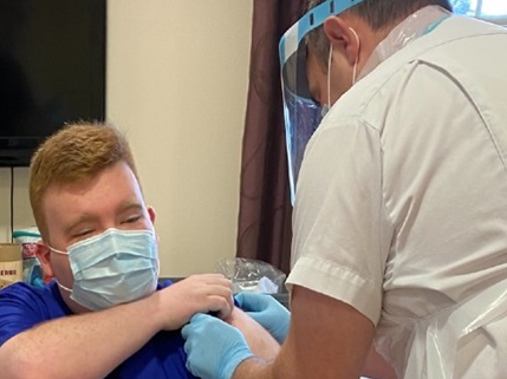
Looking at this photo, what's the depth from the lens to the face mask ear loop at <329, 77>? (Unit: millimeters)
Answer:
1573
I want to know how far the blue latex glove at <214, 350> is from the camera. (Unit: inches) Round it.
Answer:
63
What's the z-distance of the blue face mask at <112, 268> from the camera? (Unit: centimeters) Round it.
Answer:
167
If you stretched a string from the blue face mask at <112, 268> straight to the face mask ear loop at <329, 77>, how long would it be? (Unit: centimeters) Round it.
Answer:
43
